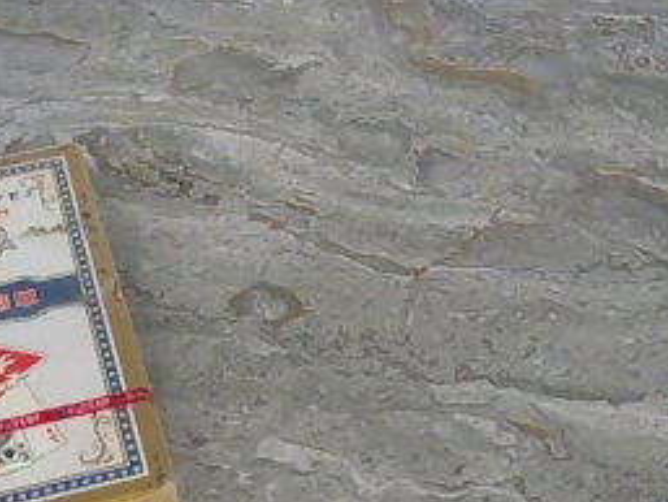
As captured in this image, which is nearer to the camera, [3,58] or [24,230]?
[24,230]

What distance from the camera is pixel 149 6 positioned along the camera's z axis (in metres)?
0.28

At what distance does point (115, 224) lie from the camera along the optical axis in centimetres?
22.0

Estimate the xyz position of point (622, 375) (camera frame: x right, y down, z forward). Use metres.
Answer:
(0.054, 0.024, 0.199)

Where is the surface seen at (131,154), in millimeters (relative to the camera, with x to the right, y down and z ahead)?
(-47, -22, 237)

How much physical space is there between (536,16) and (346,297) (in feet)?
0.38

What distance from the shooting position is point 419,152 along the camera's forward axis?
0.797 feet

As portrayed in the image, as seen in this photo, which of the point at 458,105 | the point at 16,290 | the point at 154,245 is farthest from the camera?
the point at 458,105

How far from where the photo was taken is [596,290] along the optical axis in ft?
0.70

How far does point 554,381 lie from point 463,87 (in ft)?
0.30

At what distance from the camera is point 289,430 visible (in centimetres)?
18.5

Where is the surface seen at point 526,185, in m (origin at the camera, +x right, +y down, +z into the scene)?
(0.042, -0.014, 0.236)

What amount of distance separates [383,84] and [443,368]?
3.53 inches

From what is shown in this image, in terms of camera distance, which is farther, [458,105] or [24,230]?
[458,105]

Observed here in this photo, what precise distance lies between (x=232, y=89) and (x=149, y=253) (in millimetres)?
60

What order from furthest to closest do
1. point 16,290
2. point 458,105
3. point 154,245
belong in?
1. point 458,105
2. point 154,245
3. point 16,290

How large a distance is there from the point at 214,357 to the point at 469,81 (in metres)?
0.11

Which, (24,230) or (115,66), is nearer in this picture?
(24,230)

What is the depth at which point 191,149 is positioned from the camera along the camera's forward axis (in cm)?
23.9

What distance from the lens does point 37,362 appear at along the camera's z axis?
0.17 meters

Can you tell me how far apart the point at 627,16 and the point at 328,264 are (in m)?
0.12

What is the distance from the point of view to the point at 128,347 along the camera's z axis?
0.17 m

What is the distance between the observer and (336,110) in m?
0.25
